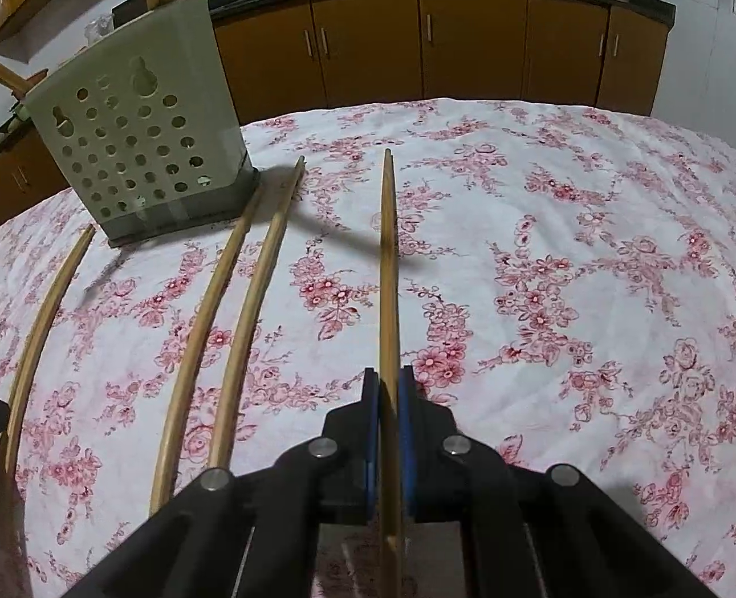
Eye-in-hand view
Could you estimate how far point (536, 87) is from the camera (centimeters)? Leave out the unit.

112.4

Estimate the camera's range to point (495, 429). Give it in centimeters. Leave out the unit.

11.6

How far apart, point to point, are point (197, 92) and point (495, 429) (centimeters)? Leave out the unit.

21.1

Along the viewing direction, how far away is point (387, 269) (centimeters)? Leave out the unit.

17.0

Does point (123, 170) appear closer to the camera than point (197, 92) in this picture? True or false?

false

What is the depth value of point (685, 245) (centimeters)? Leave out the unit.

15.6

